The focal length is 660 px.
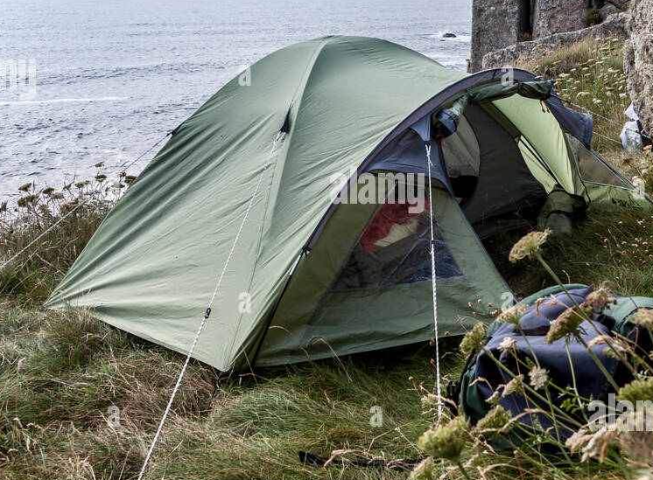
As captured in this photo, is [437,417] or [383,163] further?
[383,163]

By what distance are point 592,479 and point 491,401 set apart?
486 mm

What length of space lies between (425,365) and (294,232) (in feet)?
4.26

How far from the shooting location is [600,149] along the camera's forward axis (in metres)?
8.15

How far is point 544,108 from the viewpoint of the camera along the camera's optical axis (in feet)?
22.0

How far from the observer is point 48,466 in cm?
369

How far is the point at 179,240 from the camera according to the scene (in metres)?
5.46

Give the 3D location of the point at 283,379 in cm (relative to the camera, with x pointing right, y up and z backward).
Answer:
(-27, -91, -437)

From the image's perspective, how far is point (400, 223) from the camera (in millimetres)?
4881

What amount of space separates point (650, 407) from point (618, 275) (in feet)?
11.1

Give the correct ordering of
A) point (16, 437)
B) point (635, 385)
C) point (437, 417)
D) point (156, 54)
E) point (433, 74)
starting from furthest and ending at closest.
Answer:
point (156, 54) → point (433, 74) → point (16, 437) → point (437, 417) → point (635, 385)

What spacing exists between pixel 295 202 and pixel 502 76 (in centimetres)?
202

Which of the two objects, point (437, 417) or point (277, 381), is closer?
point (437, 417)

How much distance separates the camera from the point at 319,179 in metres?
4.94

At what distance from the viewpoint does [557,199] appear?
6381mm

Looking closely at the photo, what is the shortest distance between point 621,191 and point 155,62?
159ft

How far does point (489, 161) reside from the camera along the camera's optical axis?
6.75m

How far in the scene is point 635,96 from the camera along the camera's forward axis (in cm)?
464

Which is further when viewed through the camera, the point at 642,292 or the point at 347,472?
the point at 642,292

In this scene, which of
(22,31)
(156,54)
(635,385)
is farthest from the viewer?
(22,31)

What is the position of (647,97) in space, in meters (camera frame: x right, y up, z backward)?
(2.16, 0.96, -4.30)

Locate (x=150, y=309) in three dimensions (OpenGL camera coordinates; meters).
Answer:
(-1.33, -0.53, -5.21)

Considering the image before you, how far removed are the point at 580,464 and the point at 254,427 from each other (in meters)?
2.13
